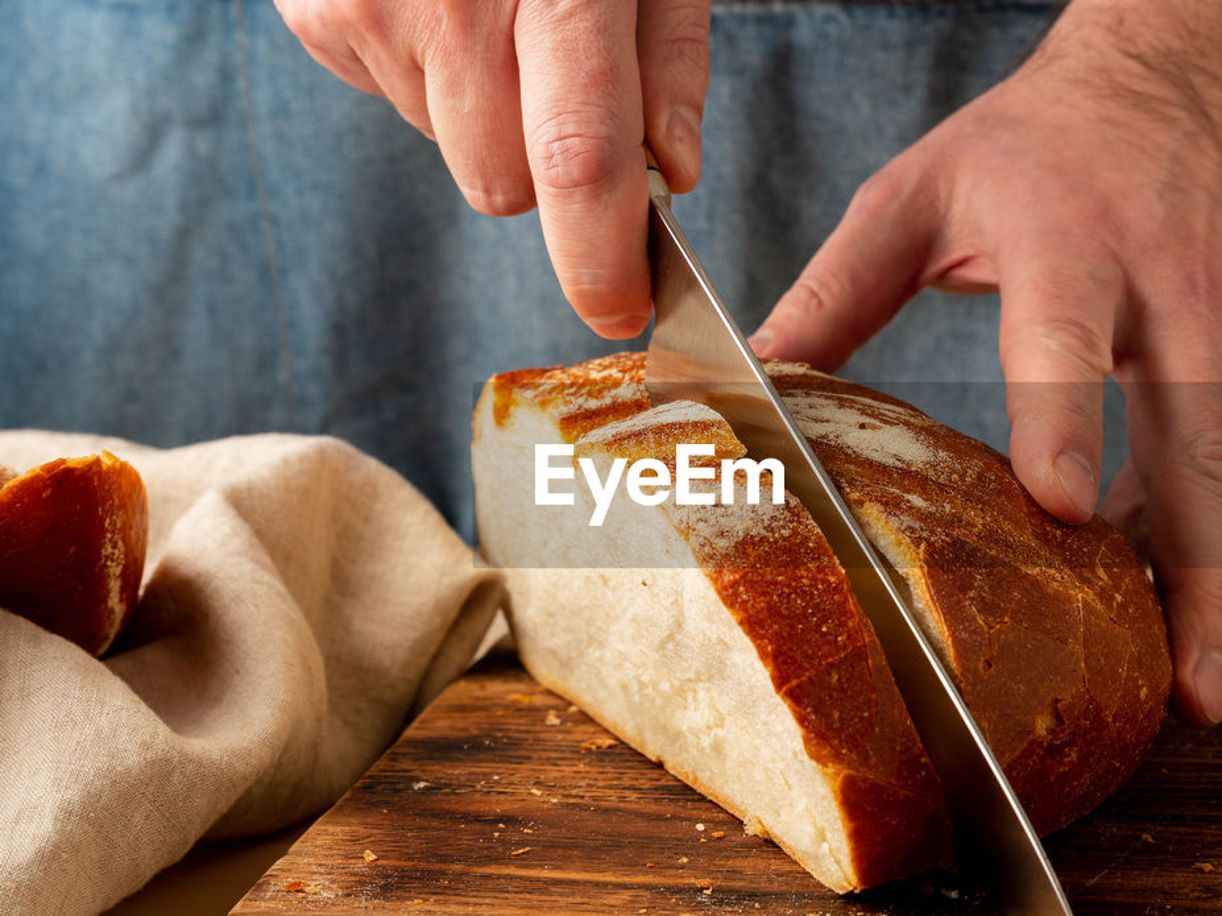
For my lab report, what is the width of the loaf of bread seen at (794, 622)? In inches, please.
4.3
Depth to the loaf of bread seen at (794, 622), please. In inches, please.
21.3
